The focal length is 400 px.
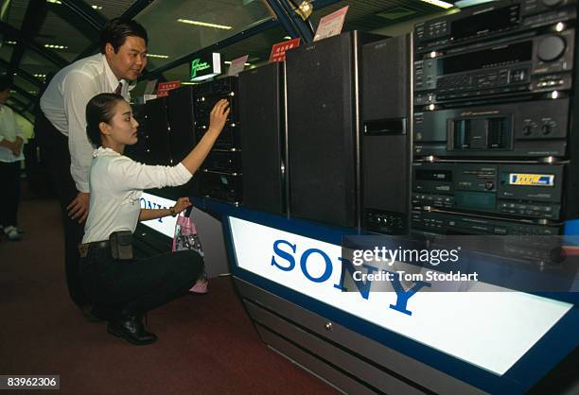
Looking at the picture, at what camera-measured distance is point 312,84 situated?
108 cm

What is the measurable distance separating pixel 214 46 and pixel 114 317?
1769 mm

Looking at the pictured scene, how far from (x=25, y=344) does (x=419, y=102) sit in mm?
1796

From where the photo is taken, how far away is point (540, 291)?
715 mm

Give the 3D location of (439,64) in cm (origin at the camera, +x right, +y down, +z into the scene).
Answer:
(31, -28, 82)

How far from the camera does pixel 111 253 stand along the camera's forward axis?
1.48 m

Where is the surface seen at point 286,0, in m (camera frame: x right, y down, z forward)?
(-0.02, -0.92, 1.84)

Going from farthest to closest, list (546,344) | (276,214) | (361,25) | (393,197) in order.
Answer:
(361,25) → (276,214) → (393,197) → (546,344)

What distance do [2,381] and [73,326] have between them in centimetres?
45

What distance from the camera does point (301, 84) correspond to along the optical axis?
44.2 inches

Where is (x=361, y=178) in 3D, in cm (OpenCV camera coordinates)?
(19, -5, 103)

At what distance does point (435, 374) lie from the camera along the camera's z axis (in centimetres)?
93

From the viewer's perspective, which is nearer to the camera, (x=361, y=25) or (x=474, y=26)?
(x=474, y=26)

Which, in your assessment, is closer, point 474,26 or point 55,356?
point 474,26

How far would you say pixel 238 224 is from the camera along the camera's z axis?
1.55 m

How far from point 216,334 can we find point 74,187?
35.2 inches

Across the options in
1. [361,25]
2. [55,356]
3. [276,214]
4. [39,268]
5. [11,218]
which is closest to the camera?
[276,214]

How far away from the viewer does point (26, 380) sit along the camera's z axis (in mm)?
1396

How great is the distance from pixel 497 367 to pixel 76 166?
63.4 inches

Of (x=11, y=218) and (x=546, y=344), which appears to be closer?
(x=546, y=344)

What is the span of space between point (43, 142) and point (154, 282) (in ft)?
2.79

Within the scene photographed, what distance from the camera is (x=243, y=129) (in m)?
1.38

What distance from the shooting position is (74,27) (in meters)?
6.42
